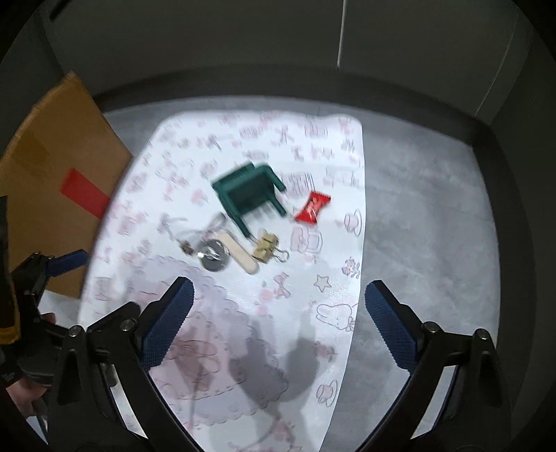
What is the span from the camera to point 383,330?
3.37 inches

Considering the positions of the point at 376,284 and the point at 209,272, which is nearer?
the point at 376,284

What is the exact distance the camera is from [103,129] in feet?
0.817

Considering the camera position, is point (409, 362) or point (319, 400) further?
point (319, 400)

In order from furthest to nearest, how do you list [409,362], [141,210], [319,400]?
[141,210]
[319,400]
[409,362]

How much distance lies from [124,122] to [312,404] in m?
0.665

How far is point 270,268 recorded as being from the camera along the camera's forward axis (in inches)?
8.19

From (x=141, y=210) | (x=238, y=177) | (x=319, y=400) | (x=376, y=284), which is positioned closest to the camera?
(x=376, y=284)

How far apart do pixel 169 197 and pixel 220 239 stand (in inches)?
5.21

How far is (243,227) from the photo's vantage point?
0.740ft

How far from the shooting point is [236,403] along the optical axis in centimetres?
15.6

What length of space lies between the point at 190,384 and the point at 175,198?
0.260 m

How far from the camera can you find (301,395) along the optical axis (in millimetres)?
142

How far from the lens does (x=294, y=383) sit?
0.149m

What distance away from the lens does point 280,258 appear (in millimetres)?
209

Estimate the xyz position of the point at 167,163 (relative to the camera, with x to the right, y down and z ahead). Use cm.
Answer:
(-18.9, -11.5, 33.3)

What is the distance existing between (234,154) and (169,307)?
27.6 cm

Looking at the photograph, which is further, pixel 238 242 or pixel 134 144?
pixel 134 144

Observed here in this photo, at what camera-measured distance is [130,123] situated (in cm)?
40.4

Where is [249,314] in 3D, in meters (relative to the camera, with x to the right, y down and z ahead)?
(-0.025, 0.083, 0.195)

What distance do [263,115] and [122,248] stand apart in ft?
1.064

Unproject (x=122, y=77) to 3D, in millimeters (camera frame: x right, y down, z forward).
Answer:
(-336, -333, 291)

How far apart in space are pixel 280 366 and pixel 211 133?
1.209ft
